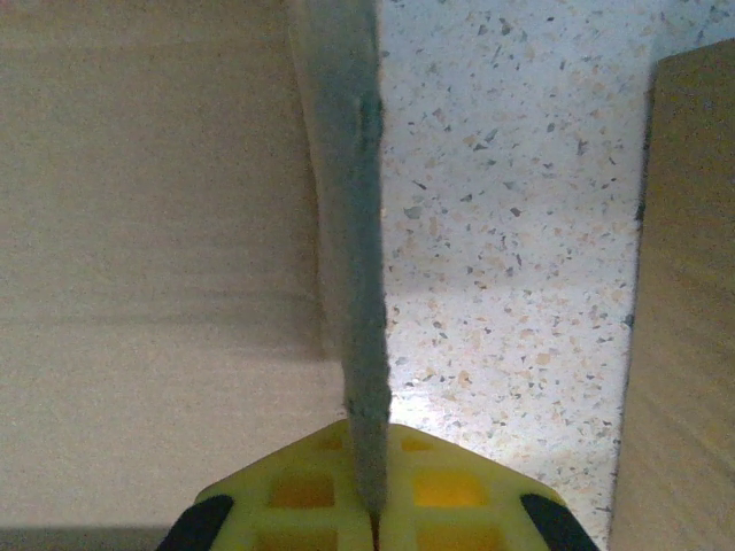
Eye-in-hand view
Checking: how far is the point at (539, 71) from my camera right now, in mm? 111 millimetres
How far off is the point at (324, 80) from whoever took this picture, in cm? 10 centimetres
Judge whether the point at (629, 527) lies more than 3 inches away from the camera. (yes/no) yes
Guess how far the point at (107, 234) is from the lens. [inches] 5 inches
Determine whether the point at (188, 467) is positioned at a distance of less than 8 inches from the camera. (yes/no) yes
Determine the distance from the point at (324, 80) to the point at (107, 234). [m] 0.07 metres
